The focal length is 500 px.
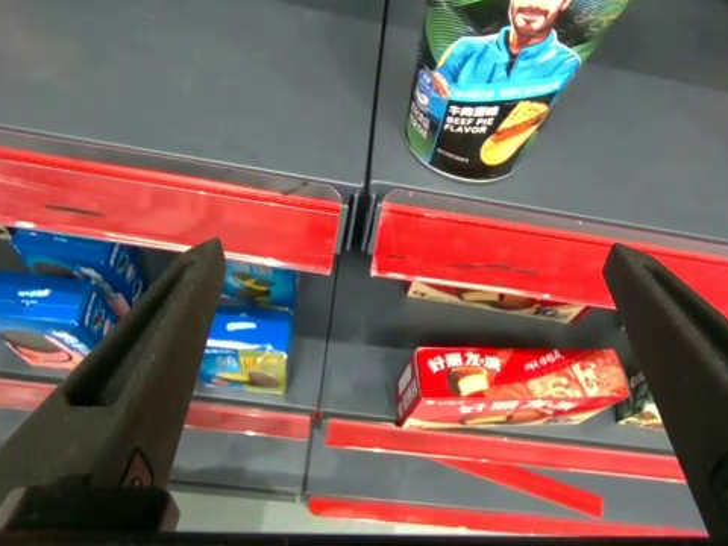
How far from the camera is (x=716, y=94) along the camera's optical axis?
12.27 inches

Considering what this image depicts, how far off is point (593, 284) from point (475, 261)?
6.4 centimetres

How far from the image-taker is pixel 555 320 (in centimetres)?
67.1

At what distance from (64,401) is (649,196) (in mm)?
275

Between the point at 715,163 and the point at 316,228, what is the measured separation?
0.767 ft

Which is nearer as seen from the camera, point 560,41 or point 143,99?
point 560,41

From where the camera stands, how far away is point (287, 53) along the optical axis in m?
0.280

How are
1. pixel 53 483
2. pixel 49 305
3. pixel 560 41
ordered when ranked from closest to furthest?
pixel 53 483 → pixel 560 41 → pixel 49 305

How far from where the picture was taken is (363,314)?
64.7 cm

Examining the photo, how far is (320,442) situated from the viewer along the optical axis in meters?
0.628

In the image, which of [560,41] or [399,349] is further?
[399,349]

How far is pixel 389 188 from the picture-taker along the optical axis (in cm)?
24.1

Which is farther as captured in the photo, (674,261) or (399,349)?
(399,349)

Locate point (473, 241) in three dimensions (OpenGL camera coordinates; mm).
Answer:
(54, 15, -242)

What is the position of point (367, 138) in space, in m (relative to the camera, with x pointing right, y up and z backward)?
(0.002, 0.069, -0.254)

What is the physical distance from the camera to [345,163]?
9.62 inches

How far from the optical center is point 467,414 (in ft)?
1.746

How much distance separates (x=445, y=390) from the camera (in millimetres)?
499

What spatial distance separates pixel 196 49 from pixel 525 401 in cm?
43.3

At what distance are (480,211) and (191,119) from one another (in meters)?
0.149

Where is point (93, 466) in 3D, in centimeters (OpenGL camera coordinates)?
(-3.6, -2.6, -6.7)

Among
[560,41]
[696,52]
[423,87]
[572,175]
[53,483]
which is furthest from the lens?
[696,52]

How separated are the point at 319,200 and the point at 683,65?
0.272m
